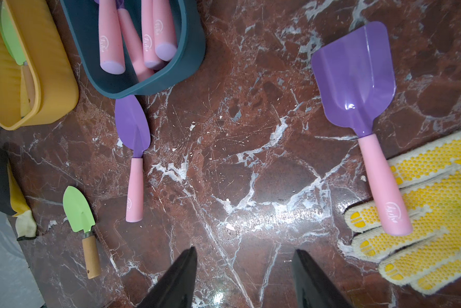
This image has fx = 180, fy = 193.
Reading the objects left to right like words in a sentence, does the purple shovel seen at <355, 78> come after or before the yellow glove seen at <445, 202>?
before

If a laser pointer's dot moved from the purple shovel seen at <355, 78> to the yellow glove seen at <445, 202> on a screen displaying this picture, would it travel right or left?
right

